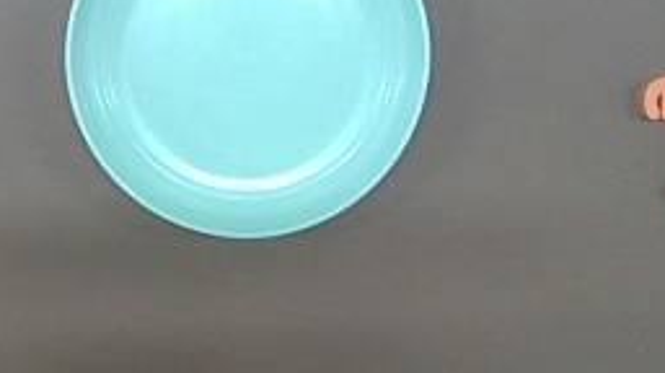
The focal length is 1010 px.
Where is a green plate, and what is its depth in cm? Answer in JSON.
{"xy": [249, 29], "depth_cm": 55.6}
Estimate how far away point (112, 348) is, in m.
0.590
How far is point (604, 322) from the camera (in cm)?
58.7
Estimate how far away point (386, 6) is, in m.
0.546
